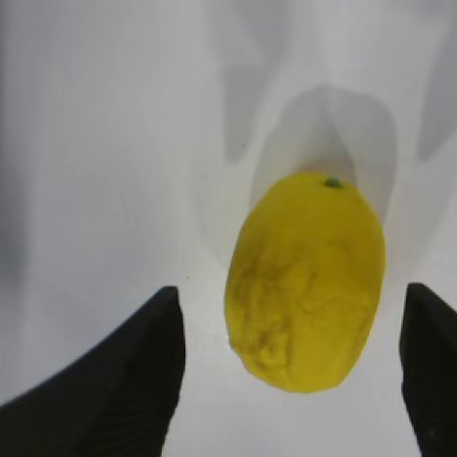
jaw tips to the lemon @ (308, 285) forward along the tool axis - 0.8 cm
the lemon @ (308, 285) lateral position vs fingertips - 0.5 cm to the right
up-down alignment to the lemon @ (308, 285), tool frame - 0.4 cm up
